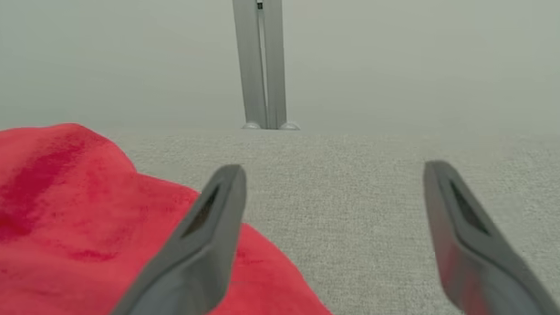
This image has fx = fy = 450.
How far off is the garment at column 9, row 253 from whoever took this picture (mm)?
234 mm
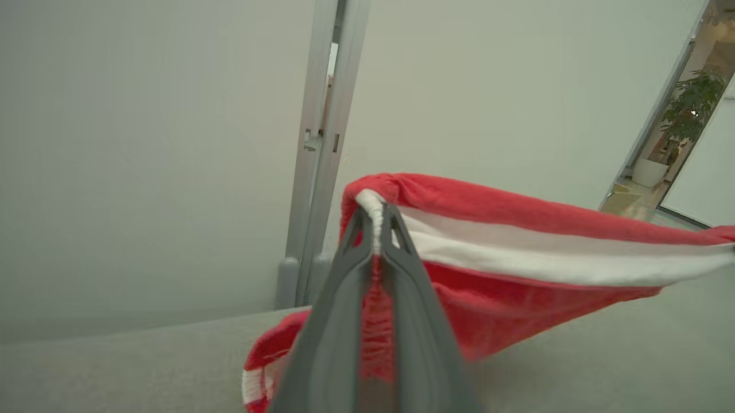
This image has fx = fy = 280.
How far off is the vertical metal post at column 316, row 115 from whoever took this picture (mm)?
470 mm
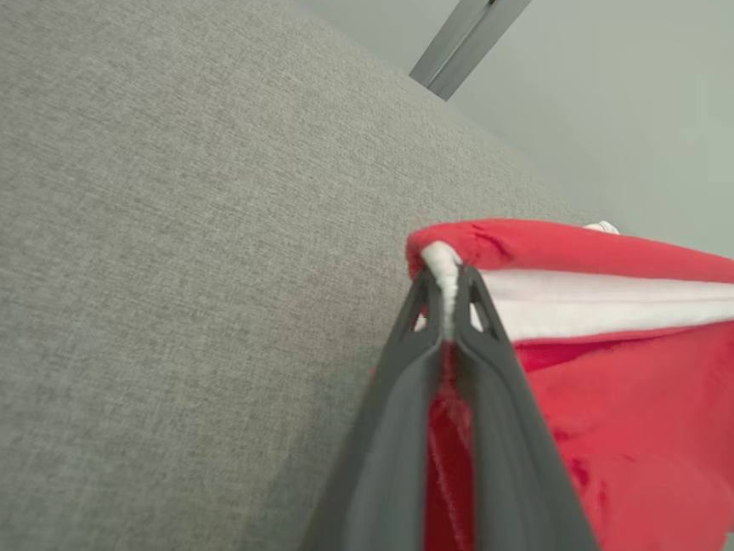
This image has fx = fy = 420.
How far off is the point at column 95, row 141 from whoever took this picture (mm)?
152 mm
